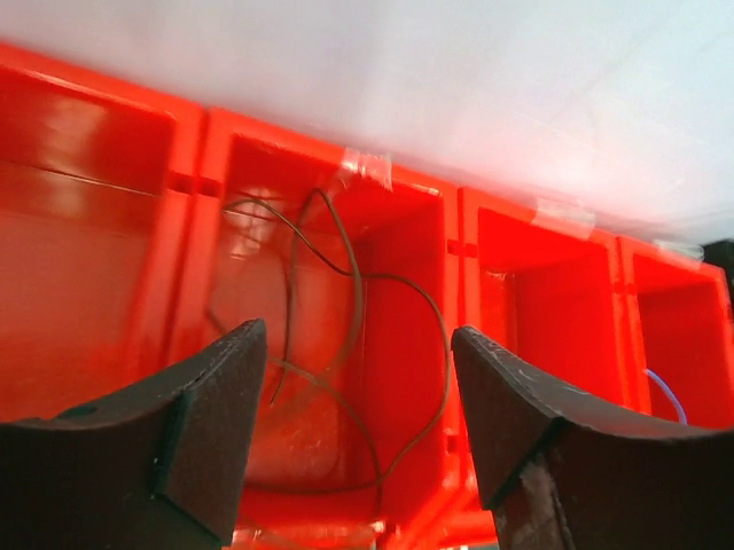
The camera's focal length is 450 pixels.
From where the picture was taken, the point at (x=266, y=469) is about 0.22 metres away.
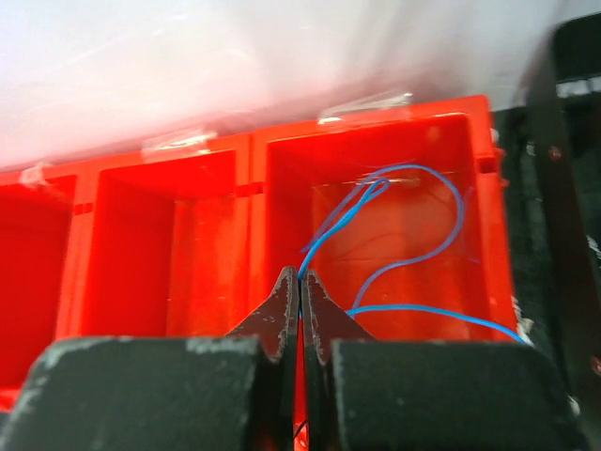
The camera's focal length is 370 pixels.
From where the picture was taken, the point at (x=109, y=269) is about 0.24 metres away.
